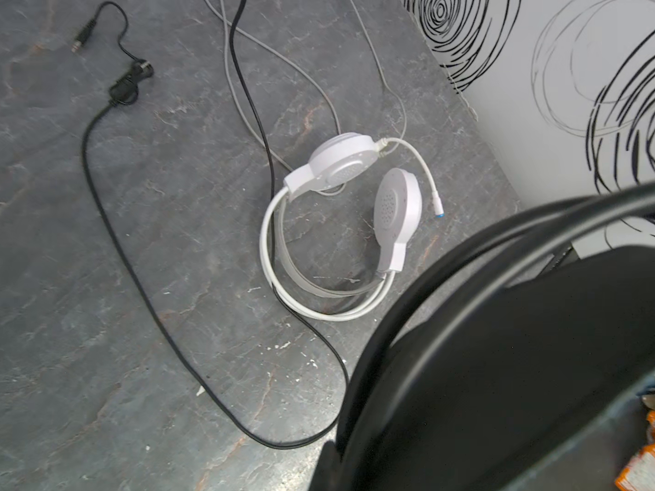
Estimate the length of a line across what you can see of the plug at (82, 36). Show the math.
True span ≈ 4.6 cm
Edge pixels: (72, 50), (96, 19)
Apparent span = √((96 - 72)² + (50 - 19)²) = 39 px
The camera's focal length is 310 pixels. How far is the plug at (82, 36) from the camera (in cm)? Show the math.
Depth = focal length · true span / apparent span = 310 · 4.6 / 39 = 36.6 cm
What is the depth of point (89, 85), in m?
0.352
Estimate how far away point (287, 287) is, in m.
0.392
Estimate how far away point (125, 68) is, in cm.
37.2
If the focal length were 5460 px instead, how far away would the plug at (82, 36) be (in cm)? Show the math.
Depth = focal length · true span / apparent span = 5460 · 4.6 / 39 = 644.0 cm
